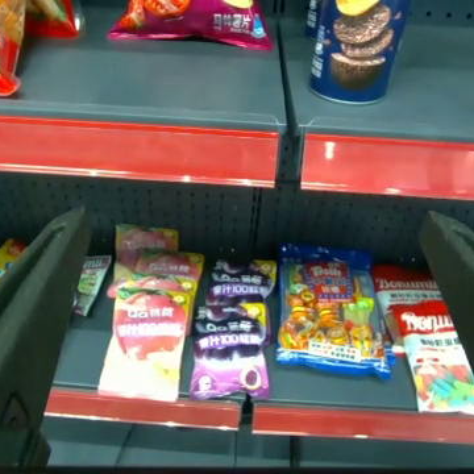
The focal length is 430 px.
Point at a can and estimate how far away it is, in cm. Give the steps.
Location: (360, 24)
Opposite edges: (316, 41), (395, 54)
Apparent span = sqrt((395 - 316)^2 + (54 - 41)^2) = 80 px
Physical span ≈ 6.1 cm
Distance = focal length * physical span / apparent span = 430 * 6.1 / 80 = 32.8 cm
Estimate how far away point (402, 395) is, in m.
0.604
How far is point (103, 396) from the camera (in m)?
0.588
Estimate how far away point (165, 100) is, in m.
0.326
